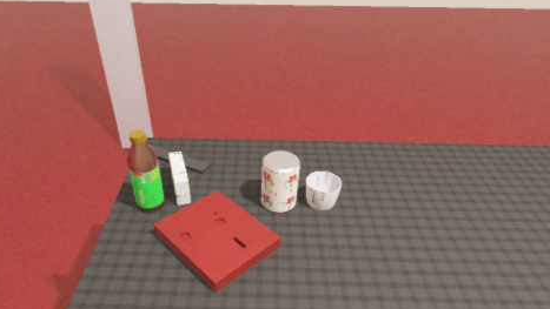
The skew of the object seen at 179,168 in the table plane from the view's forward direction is 20 degrees.
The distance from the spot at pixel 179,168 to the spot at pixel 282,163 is 0.22 m.
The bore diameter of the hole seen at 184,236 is 0.02 m.
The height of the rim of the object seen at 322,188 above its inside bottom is 0.05 m.
